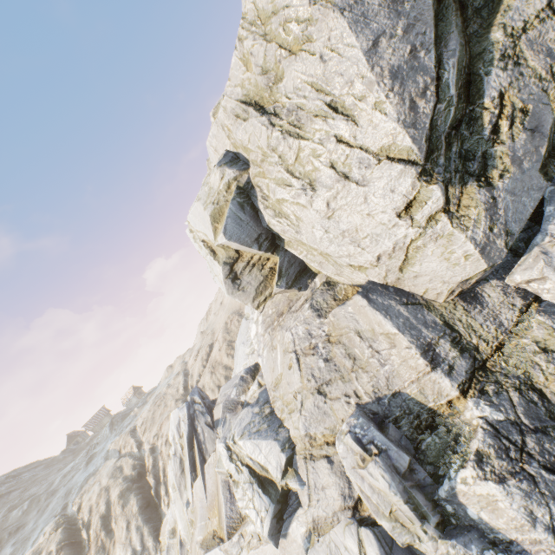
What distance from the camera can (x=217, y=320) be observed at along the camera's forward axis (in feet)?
169

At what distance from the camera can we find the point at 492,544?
8188 millimetres

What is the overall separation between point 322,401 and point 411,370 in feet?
14.6

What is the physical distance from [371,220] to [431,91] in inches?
172

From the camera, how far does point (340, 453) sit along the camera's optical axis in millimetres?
10469

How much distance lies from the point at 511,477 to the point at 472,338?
13.8 ft

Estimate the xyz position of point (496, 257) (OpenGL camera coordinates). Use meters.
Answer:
(7.14, 0.64, -9.05)

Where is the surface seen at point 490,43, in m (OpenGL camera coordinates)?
(6.89, 7.56, -8.98)

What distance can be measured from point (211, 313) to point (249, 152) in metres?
57.8

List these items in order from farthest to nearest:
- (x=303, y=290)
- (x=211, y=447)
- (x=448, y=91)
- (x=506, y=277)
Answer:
(x=211, y=447) > (x=303, y=290) > (x=506, y=277) > (x=448, y=91)

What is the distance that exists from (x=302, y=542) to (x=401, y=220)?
14.2 m

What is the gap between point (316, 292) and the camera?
14984 millimetres

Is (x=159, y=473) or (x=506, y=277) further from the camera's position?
(x=159, y=473)

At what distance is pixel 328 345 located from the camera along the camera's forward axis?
538 inches

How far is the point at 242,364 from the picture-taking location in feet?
81.9

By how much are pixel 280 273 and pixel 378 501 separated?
10702 mm

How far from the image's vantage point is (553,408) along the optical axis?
8.55m

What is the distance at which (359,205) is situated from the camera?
424 inches

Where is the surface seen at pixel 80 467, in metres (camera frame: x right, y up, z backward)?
(-35.46, -34.21, -49.88)

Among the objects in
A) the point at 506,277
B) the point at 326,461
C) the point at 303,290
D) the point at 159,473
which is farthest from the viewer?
the point at 159,473

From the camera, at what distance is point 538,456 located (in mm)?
8125

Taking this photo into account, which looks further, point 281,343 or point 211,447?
point 211,447

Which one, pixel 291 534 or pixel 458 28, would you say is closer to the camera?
pixel 458 28
